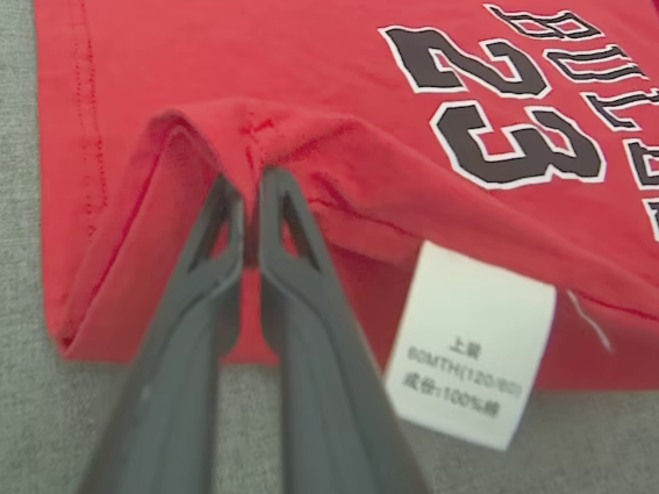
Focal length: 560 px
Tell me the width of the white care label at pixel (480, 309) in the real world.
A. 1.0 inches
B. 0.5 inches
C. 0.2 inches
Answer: A
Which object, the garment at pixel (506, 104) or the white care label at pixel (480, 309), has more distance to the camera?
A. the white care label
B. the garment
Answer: B
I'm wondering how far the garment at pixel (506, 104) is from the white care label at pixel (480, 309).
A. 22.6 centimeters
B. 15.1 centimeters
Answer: B
